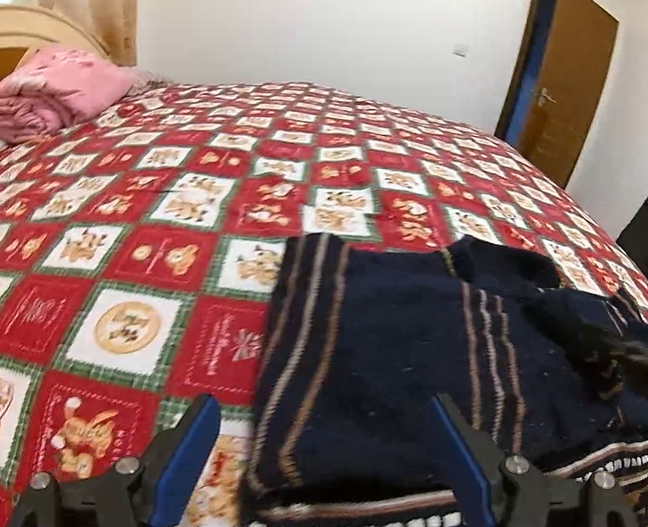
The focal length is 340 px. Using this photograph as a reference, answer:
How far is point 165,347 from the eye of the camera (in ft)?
0.69

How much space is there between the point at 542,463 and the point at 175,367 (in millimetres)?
255

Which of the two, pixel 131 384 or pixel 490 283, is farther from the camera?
pixel 490 283

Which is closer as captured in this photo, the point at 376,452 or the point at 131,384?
the point at 376,452

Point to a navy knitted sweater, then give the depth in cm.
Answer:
(384, 332), 21.3 cm

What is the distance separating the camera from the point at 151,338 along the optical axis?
0.21m

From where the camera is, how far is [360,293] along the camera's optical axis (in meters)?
0.24

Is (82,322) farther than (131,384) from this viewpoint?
Yes

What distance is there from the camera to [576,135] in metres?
1.91

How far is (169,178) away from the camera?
424 mm

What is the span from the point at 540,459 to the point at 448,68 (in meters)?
2.42

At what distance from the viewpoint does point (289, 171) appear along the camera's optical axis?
1.612ft

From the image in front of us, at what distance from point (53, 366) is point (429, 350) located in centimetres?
26.6

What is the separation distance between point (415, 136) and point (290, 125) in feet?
1.13

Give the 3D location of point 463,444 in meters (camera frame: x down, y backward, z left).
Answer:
(0.049, -0.077, -0.040)

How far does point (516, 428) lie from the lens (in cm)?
16.6

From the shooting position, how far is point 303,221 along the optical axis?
373 mm

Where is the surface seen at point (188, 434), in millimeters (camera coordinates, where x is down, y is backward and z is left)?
(48, -80, 39)

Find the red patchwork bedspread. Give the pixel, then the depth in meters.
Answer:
[113, 266], 0.261 meters

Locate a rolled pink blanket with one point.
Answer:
(42, 92)

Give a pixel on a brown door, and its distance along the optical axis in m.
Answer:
(564, 92), 1.705 m
